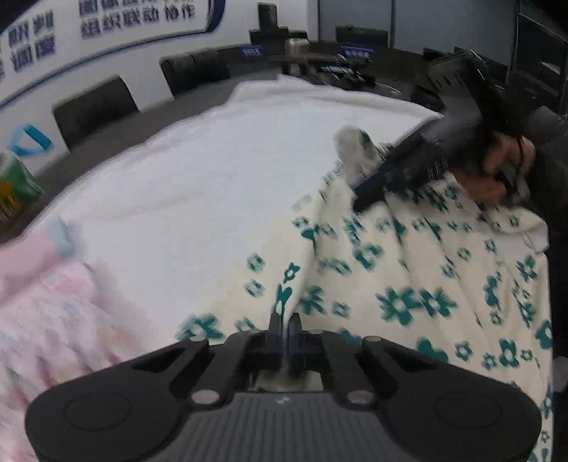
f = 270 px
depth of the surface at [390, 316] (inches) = 7
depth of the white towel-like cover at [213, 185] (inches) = 12
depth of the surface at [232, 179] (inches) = 13
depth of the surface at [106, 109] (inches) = 41
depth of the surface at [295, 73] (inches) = 28
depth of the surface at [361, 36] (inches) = 65
